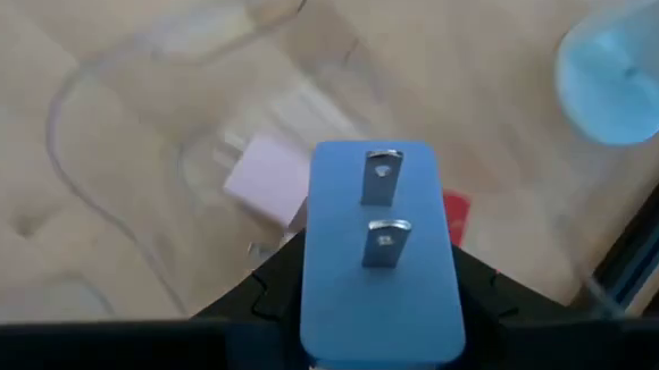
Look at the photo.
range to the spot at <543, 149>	27.2 centimetres
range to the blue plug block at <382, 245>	6.5 centimetres
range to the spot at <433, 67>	26.0 centimetres
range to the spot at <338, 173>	8.5 centimetres
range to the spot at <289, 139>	24.1 centimetres
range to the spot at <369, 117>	25.1 centimetres
